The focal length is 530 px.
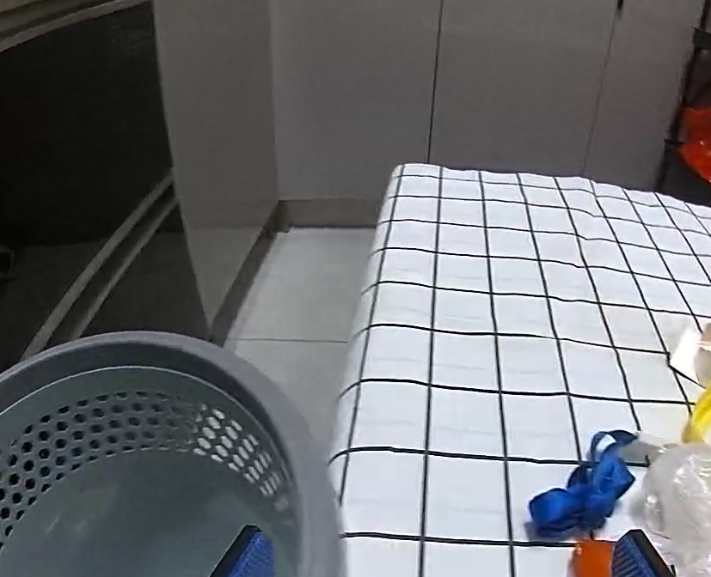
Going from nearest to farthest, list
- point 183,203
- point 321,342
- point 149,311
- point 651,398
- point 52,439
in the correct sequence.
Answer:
point 651,398
point 52,439
point 149,311
point 183,203
point 321,342

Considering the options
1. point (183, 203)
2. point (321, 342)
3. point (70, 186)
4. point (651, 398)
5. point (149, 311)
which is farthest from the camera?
point (321, 342)

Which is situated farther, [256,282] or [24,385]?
[256,282]

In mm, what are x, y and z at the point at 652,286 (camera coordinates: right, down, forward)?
(226, -10, 361)

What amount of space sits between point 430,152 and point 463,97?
0.490ft

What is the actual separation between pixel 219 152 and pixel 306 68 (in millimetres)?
345

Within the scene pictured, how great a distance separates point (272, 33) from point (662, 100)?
84.0 centimetres

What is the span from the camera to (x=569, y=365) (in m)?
0.291

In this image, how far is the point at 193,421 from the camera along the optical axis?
301 millimetres

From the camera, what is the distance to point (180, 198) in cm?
72.9

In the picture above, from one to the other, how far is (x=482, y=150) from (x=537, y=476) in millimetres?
1006

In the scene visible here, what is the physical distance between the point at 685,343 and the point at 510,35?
0.882m

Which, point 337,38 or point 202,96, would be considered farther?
point 337,38

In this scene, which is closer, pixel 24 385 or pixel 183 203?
pixel 24 385

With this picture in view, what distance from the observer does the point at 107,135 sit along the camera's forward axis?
0.522m

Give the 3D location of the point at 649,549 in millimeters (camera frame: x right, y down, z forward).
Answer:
(60, 52, 86)

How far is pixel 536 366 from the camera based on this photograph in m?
0.290

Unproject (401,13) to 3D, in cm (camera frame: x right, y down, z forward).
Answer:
(7.0, -57.3, 98.1)

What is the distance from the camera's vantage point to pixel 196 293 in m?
0.809

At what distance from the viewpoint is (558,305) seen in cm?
34.0

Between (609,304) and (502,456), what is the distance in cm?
16.5

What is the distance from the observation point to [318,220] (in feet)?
4.242

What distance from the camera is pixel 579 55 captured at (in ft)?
3.157
